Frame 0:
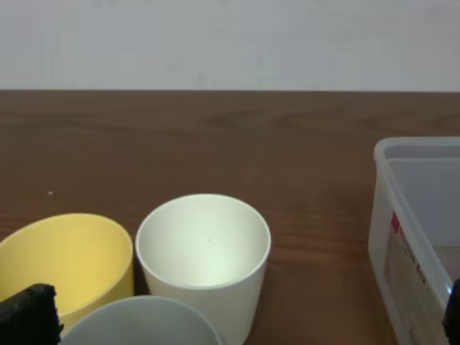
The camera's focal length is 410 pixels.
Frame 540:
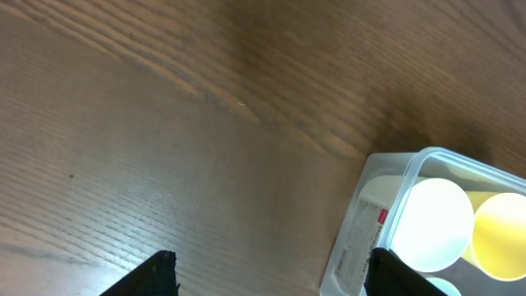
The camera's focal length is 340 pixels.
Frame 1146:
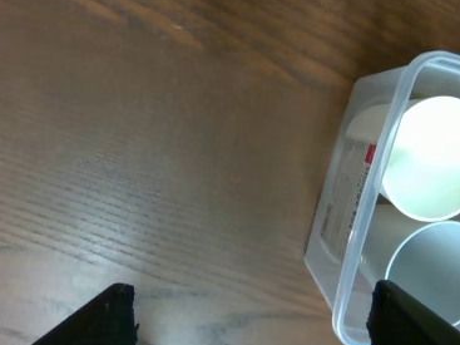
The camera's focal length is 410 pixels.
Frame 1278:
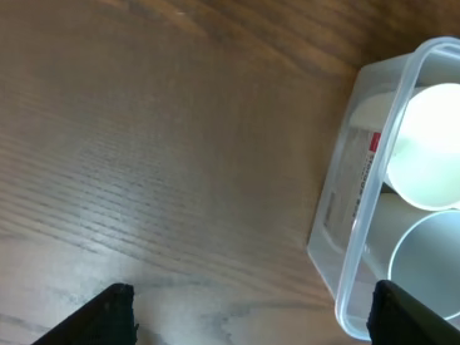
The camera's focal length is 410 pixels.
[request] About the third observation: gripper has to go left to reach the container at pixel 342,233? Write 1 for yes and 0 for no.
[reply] 0
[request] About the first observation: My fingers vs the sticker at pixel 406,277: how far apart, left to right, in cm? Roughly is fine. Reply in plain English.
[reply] Close to 10 cm to the right.
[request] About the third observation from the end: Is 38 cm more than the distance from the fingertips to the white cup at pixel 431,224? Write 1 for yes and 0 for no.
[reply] 1
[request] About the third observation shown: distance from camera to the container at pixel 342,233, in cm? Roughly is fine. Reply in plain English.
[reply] About 26 cm.
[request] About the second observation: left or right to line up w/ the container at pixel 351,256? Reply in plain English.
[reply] Easy: right.
